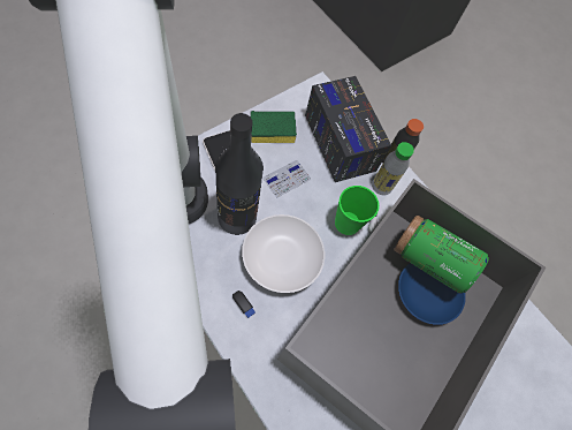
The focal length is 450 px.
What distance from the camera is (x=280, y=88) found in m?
2.001

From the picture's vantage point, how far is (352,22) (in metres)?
2.095

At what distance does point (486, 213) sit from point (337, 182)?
3.747 feet

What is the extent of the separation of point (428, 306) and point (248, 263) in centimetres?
34.1

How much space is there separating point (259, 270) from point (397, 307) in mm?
262

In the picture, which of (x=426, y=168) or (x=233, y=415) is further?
(x=426, y=168)

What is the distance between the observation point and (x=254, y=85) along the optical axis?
6.530 ft

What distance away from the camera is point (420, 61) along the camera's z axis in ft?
7.088

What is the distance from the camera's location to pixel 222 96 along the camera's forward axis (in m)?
1.947

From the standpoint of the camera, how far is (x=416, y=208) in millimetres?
867

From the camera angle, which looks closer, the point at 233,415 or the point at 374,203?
the point at 233,415

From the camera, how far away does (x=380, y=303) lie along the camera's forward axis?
83.5 cm

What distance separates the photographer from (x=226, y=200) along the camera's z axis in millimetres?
742

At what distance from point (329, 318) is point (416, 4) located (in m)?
1.469

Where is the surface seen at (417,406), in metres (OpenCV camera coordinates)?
(0.221, 0.323, 0.765)

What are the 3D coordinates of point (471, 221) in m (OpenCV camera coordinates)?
(0.320, 0.012, 0.799)

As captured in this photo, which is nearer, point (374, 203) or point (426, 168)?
point (374, 203)
